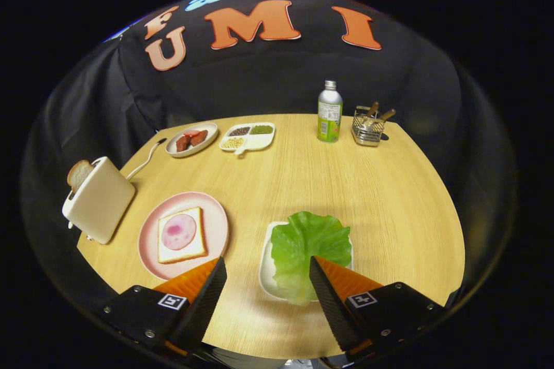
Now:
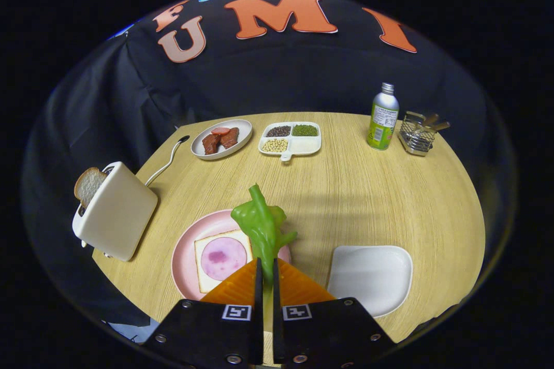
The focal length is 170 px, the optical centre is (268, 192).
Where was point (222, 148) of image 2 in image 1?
[191, 147]
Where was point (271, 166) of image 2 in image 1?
[228, 160]
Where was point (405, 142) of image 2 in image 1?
[355, 135]
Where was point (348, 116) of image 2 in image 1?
[306, 116]
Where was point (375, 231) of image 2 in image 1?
[312, 210]
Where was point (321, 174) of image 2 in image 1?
[268, 164]
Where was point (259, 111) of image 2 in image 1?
[228, 115]
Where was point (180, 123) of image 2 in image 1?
[160, 127]
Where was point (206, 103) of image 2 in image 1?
[184, 109]
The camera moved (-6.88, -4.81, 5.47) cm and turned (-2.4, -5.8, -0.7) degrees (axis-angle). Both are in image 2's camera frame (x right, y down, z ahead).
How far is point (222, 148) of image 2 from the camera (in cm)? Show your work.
Same point in image 1: (191, 147)
Lens distortion: too large to triangulate
Depth by eye ≈ 46.8 cm
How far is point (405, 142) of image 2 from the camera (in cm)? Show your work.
Same point in image 1: (355, 135)
Lens distortion: too large to triangulate
Depth by eye ≈ 31.0 cm
